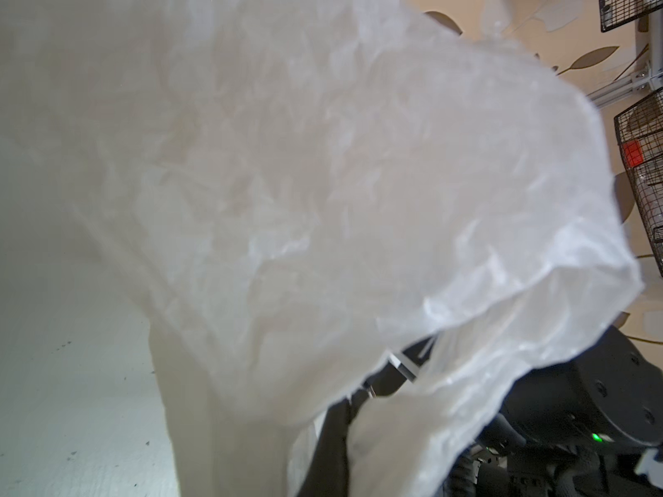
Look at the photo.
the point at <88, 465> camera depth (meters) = 0.185
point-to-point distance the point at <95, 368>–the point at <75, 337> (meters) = 0.023
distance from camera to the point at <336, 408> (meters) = 0.082
